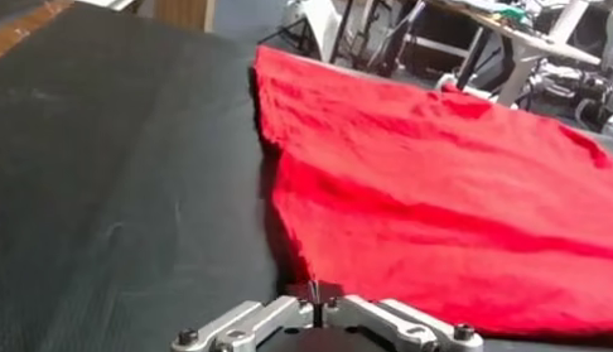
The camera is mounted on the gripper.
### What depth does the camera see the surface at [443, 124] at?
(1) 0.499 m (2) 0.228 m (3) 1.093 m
1

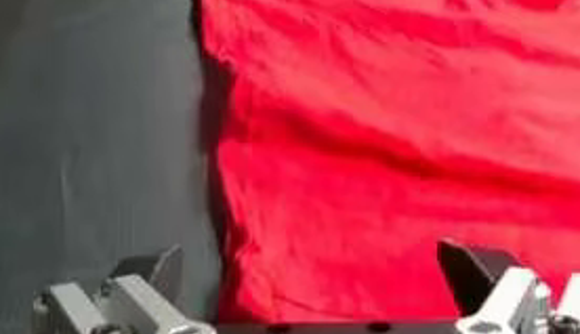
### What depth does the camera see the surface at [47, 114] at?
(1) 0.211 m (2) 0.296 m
2

